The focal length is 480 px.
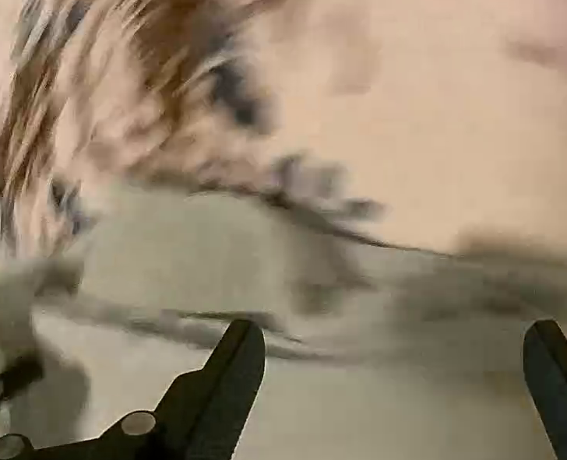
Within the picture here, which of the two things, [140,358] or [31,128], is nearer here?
[140,358]

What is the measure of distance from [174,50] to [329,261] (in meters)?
0.150

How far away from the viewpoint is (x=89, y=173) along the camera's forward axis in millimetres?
304

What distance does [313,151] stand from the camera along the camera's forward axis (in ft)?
0.666

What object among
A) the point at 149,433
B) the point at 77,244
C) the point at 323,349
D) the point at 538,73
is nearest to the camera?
the point at 149,433

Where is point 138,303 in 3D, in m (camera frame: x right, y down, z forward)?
(-0.085, 0.042, 0.269)

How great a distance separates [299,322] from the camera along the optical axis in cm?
21.1

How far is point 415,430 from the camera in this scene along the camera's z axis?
183 millimetres

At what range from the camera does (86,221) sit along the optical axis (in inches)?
12.08

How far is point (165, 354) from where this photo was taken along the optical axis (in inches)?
9.95

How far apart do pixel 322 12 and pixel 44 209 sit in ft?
0.867

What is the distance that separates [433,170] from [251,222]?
88 millimetres

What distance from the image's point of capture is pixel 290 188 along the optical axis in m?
0.212

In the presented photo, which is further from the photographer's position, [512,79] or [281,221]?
[281,221]

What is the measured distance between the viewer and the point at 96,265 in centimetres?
29.4

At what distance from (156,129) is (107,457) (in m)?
0.212

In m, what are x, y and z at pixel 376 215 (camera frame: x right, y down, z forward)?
(0.037, -0.006, 0.190)

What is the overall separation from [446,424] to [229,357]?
0.113 meters

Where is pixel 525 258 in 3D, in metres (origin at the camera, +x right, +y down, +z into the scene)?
(0.086, 0.011, 0.157)

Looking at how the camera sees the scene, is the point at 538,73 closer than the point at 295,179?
Yes

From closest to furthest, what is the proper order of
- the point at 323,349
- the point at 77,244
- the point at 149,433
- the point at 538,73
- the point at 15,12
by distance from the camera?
the point at 149,433
the point at 538,73
the point at 323,349
the point at 77,244
the point at 15,12

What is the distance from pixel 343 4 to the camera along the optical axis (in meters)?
0.191

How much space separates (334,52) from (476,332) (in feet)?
0.423
